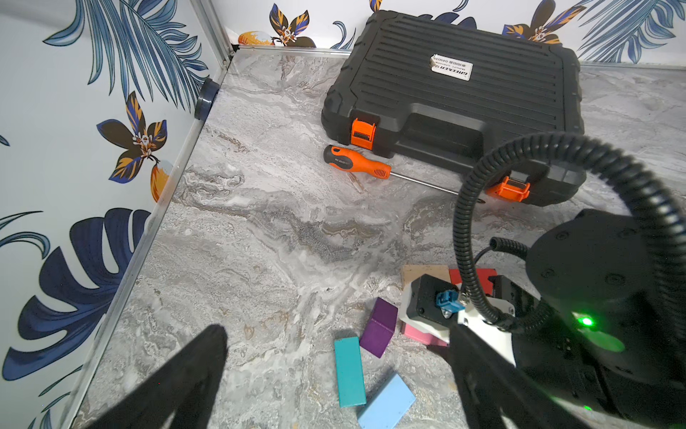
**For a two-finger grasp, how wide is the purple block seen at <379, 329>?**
Looks like 3.1 centimetres.

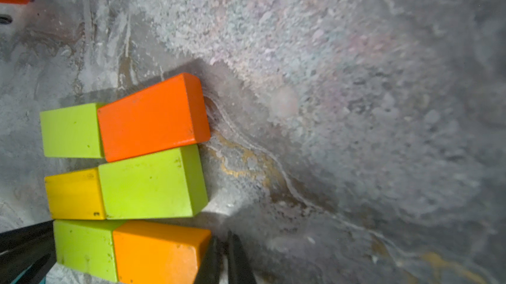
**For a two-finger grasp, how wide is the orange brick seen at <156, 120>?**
Looks like 2.7 centimetres.

